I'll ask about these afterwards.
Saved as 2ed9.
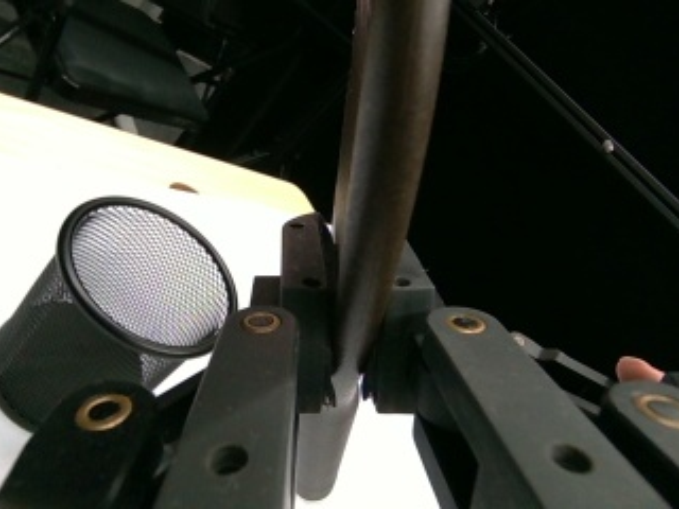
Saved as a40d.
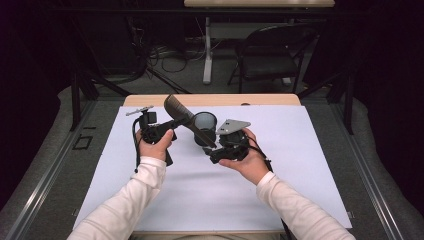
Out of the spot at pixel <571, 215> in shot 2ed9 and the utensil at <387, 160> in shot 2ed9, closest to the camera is the utensil at <387, 160> in shot 2ed9.
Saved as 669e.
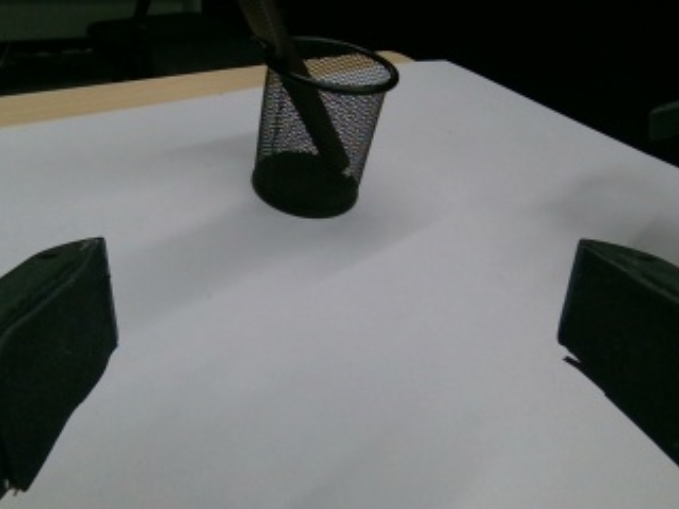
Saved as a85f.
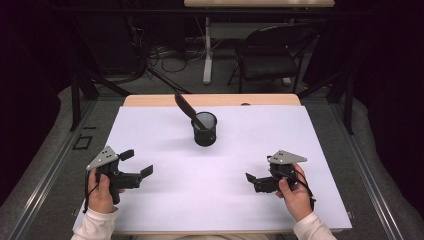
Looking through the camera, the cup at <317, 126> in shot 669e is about 286 millimeters away.
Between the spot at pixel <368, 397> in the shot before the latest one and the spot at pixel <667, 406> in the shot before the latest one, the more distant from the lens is the spot at pixel <368, 397> in the shot before the latest one.
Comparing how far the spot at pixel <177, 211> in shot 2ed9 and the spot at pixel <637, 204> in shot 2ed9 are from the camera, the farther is the spot at pixel <637, 204> in shot 2ed9.
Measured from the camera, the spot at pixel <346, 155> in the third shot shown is 307 millimeters away.
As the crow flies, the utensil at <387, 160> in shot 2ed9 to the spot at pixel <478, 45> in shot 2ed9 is 1349 millimeters.
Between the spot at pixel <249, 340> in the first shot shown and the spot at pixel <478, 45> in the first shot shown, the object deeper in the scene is the spot at pixel <478, 45> in the first shot shown.
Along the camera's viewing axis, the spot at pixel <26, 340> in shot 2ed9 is 196 millimeters out.
